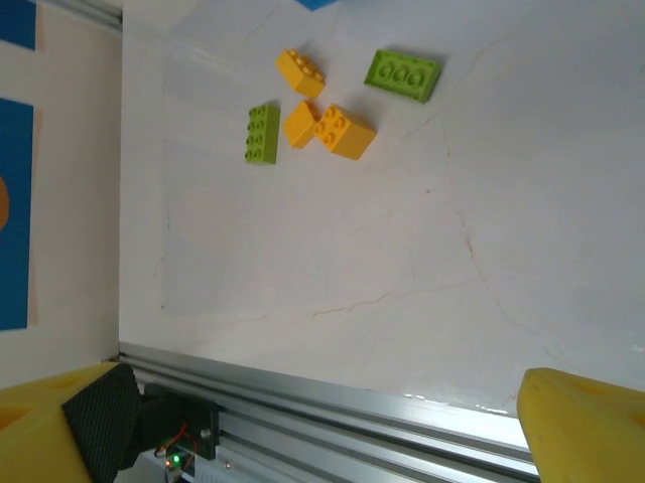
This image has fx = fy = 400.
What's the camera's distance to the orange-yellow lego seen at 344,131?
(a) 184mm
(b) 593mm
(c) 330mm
c

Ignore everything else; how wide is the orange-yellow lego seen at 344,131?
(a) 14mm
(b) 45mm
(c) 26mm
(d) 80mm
b

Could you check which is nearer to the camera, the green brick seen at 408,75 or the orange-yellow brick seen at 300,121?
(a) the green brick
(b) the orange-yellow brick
a

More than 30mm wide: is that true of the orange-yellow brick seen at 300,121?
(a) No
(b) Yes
b

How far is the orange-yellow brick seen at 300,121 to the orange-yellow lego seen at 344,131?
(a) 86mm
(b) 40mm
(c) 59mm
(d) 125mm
a

